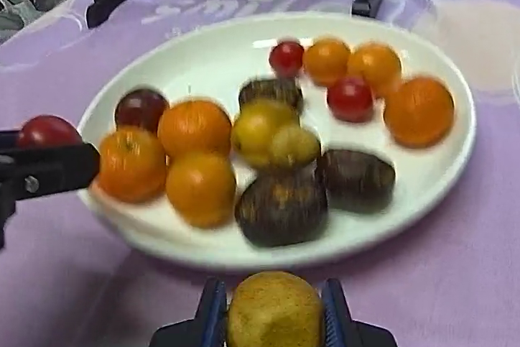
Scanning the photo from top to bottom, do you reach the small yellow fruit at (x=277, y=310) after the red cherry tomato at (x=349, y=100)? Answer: Yes.
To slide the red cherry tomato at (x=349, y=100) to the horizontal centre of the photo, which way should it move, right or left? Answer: Left.
